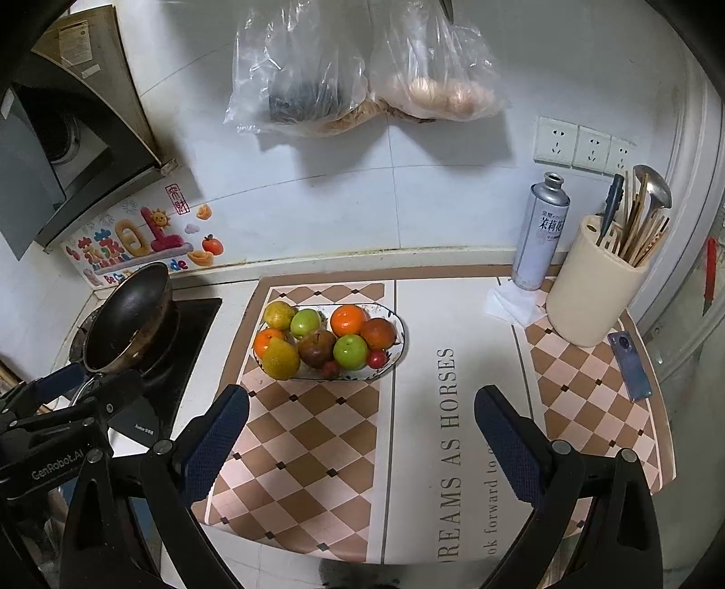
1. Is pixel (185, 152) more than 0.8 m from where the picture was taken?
No.
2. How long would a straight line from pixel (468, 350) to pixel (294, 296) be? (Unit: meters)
0.377 m.
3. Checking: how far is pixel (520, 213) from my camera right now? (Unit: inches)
18.8 in.
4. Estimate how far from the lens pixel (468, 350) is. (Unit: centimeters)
45.3 cm.
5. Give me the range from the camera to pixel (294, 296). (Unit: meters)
0.605 m.
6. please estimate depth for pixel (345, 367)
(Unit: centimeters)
42.9 cm.
